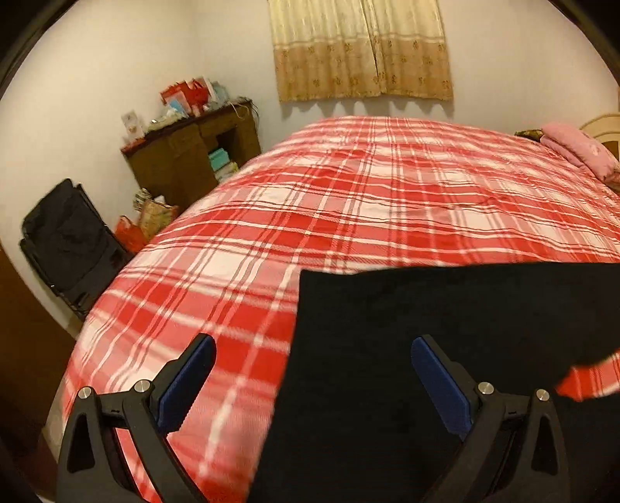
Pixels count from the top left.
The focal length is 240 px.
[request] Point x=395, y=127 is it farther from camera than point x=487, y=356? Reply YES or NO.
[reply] YES
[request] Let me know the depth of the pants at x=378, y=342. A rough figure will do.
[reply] 6in
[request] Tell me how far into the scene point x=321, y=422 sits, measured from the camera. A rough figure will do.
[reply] 5in
